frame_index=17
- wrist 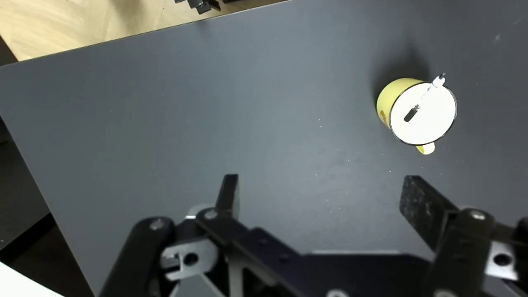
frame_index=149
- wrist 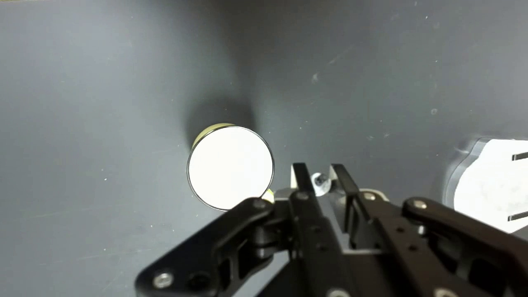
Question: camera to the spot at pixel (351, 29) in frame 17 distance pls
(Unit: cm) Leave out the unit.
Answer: 48.7

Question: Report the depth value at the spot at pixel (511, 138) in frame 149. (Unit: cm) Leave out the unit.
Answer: 53.4

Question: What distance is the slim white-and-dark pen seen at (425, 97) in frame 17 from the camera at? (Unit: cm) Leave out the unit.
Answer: 43.6

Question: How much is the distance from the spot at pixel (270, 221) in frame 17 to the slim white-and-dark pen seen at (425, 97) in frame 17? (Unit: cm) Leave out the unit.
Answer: 36.8

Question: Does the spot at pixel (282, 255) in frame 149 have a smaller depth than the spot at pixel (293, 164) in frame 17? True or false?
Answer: True.

